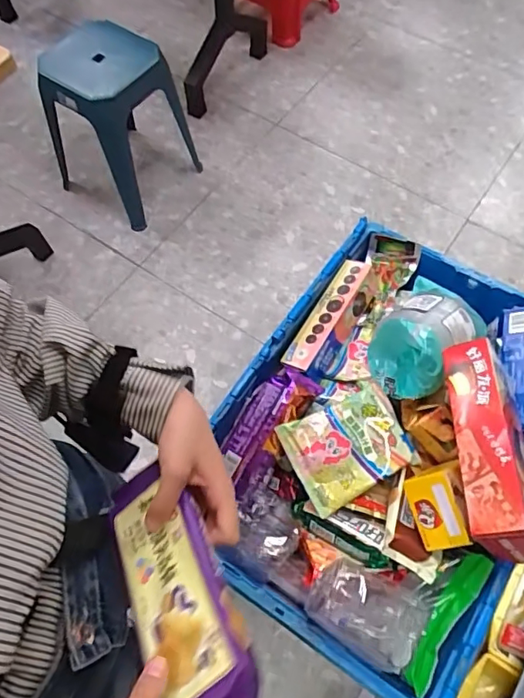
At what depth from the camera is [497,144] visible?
1.79m

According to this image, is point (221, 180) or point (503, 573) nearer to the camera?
point (503, 573)

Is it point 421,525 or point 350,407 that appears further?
point 350,407

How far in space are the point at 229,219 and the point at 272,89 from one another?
1.927 feet

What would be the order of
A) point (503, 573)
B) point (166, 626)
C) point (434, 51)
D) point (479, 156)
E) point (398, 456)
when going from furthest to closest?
point (434, 51), point (479, 156), point (398, 456), point (503, 573), point (166, 626)

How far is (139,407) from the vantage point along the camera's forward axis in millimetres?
473

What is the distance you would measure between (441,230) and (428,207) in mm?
88

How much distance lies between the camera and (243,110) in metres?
1.90

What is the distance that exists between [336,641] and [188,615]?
0.30m

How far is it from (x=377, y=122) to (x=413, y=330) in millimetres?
1458

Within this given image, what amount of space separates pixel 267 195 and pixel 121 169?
48.4cm

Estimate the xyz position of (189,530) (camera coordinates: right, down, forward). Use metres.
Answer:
(-0.059, 0.148, 0.431)

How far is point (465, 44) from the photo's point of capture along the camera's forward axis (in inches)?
79.44

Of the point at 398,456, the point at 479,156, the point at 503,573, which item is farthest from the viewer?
the point at 479,156

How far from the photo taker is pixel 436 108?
1.91 meters

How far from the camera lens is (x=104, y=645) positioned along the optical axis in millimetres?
435

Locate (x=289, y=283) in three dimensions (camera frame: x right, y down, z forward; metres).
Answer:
(0.084, -0.199, 1.619)

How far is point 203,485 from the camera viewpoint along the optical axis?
0.46 meters

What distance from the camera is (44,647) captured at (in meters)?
0.39

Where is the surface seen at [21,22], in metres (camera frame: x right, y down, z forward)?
(-0.920, -1.247, 2.025)

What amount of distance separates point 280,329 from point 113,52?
1091 mm

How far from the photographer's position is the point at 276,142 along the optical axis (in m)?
1.87

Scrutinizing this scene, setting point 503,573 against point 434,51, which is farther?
point 434,51
